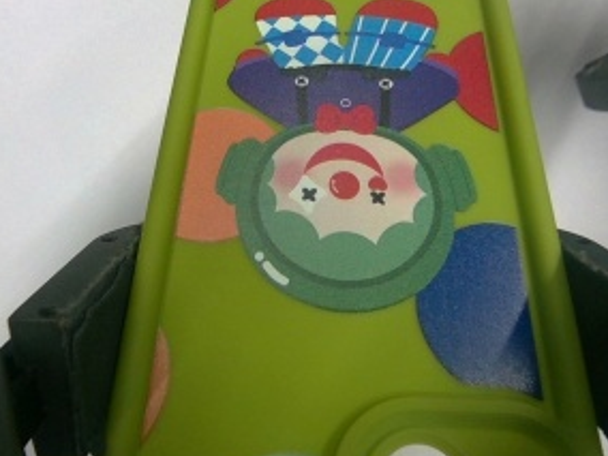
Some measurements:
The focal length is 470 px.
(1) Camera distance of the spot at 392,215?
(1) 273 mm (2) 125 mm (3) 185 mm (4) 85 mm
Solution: (4) 85 mm
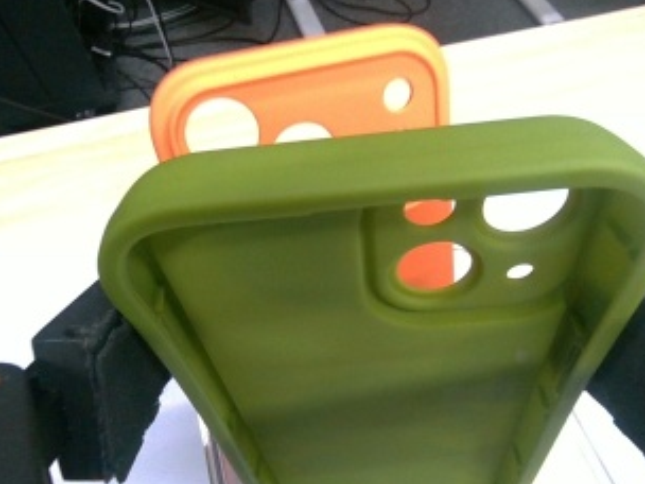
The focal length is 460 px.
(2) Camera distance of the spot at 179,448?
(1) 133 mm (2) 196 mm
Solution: (2) 196 mm
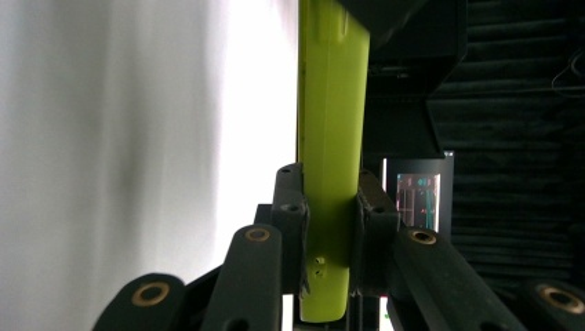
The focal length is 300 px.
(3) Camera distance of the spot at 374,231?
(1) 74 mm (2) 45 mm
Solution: (1) 74 mm
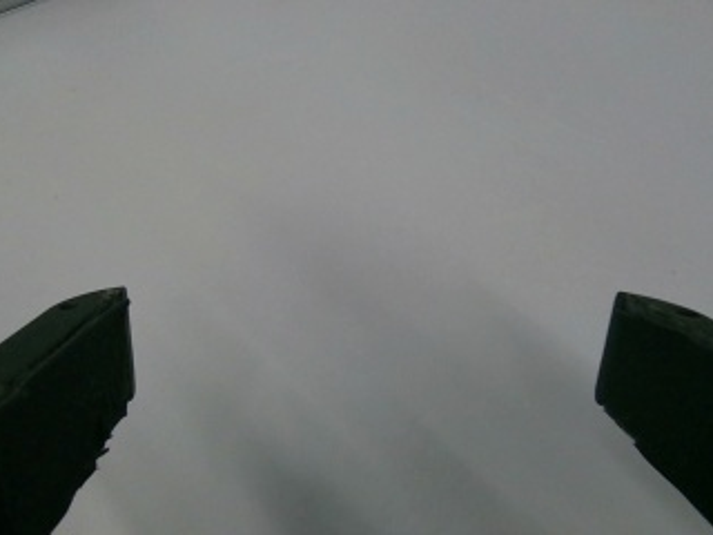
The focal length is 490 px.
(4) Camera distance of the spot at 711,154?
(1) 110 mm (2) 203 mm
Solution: (2) 203 mm
